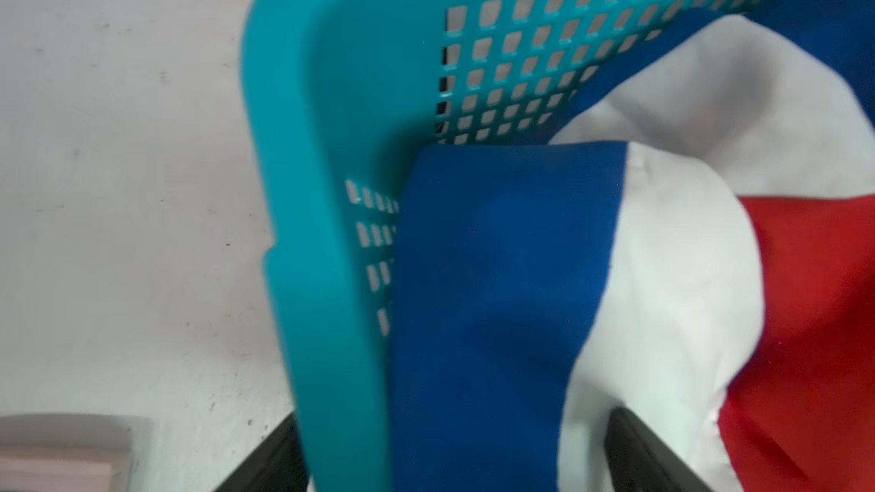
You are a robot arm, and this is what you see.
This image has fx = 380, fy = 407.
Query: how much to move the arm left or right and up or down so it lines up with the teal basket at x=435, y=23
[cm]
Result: 1 cm left, 8 cm up
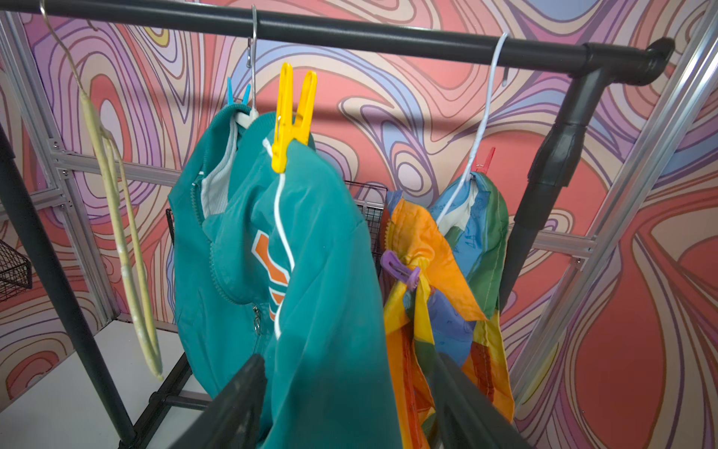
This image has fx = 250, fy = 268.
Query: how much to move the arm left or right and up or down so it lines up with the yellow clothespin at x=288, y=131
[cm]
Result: 4 cm left, 7 cm up
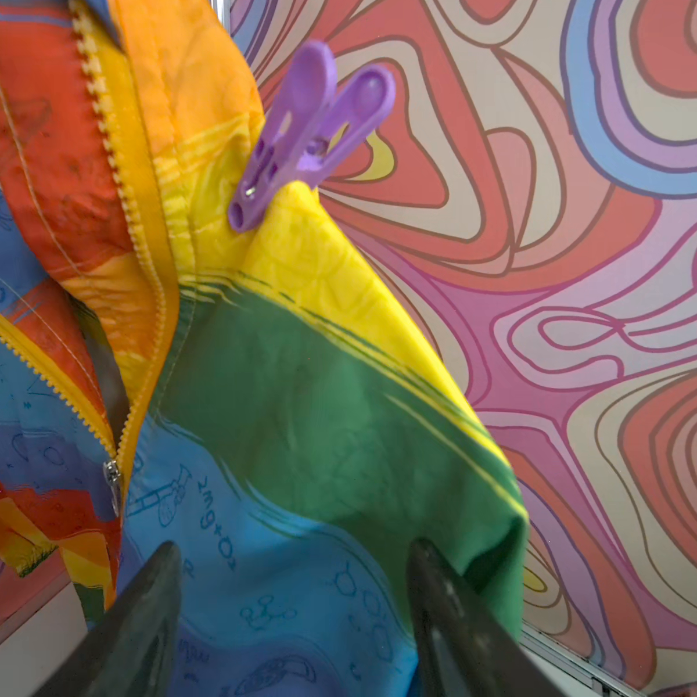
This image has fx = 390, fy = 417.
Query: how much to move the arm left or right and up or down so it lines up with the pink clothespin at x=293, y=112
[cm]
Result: 0 cm left, 9 cm up
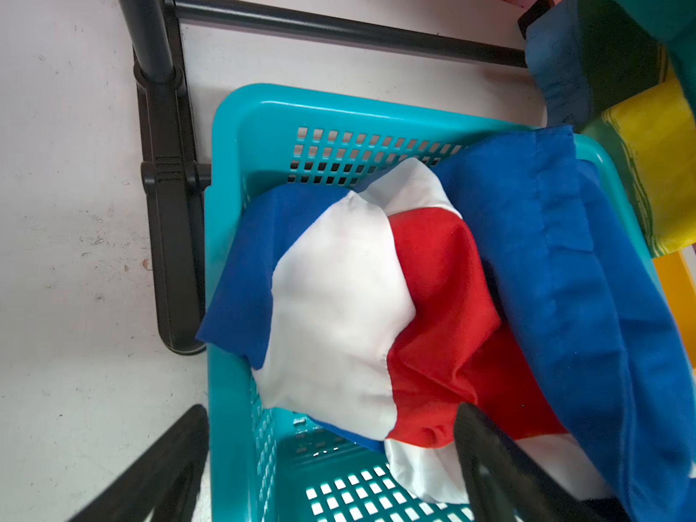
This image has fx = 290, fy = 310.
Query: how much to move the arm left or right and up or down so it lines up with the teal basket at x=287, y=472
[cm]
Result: 3 cm left, 14 cm down
